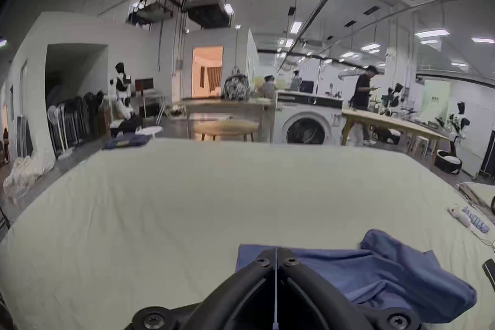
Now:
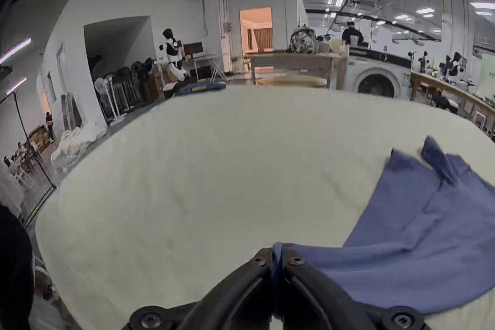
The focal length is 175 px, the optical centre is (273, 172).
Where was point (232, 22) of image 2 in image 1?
[185, 60]
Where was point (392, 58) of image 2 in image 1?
[322, 101]
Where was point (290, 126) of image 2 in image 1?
[175, 200]
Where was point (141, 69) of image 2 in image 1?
[92, 101]
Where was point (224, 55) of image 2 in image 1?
[173, 93]
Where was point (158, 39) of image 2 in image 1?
[110, 73]
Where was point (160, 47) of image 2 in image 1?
[111, 81]
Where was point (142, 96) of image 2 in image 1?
[91, 130]
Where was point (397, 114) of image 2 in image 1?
[306, 169]
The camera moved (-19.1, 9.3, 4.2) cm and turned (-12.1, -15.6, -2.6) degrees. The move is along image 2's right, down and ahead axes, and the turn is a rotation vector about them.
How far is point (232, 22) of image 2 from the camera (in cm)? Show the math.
Same point in image 1: (185, 60)
Lens distortion: too large to triangulate
Estimated depth ≈ 460.5 cm
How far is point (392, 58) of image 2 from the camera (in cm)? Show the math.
Same point in image 1: (322, 101)
Lens distortion: too large to triangulate
Estimated depth ≈ 101.0 cm
